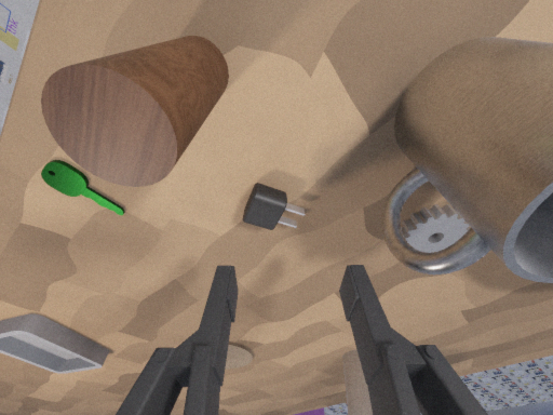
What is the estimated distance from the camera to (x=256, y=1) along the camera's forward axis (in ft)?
0.348

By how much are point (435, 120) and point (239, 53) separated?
9.6 centimetres

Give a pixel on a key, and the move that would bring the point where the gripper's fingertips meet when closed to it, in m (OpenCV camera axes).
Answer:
(75, 184), offset (-0.143, -0.055, 0.029)

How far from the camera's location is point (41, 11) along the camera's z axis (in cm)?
10.8

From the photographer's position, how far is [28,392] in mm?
473

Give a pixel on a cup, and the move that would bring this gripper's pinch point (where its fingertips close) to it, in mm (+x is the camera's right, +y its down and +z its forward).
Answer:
(355,386), offset (94, 190, 175)

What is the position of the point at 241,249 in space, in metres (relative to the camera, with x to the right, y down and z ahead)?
(-0.030, 0.036, 0.208)

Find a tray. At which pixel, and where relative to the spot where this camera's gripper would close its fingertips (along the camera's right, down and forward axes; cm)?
[44,351], offset (-33.1, 16.2, 20.3)

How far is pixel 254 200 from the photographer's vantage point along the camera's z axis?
0.500ft

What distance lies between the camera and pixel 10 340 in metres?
0.307

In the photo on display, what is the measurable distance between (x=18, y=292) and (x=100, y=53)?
0.279 metres

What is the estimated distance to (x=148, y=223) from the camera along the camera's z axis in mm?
189

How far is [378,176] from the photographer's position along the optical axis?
162 millimetres

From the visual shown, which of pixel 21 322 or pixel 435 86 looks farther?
pixel 21 322

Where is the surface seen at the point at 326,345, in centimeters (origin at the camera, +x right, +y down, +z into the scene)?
(6.9, 19.0, 33.2)

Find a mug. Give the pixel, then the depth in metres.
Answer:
(482, 155), 0.080 metres

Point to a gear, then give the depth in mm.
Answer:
(434, 224), 175 mm

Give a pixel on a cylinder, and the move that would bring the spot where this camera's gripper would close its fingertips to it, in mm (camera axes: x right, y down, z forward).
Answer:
[135,108], offset (-39, -62, -79)

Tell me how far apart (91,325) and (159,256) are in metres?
0.181

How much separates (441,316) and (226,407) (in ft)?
1.701

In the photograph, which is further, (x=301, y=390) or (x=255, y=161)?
(x=301, y=390)

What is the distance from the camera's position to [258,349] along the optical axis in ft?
1.120
